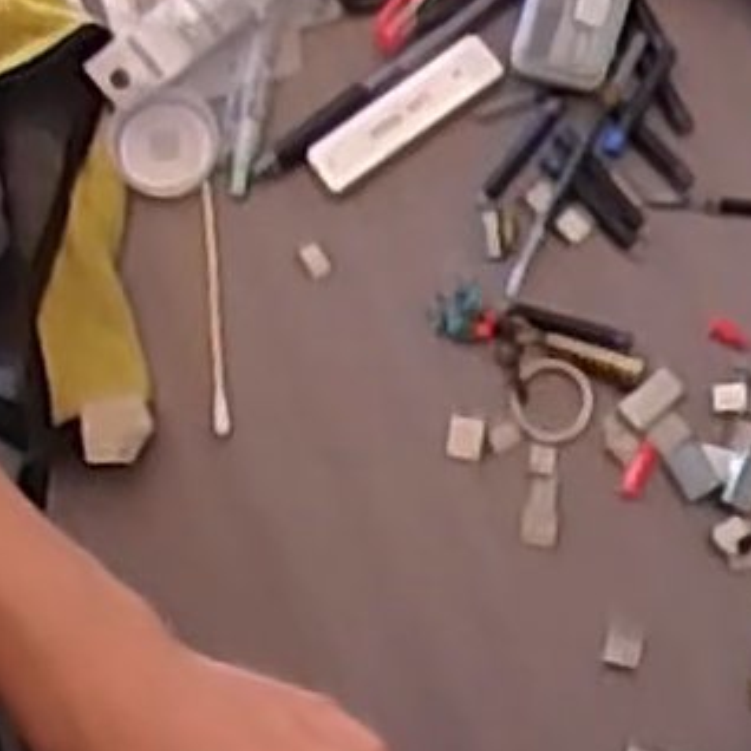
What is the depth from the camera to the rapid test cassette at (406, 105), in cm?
67.8
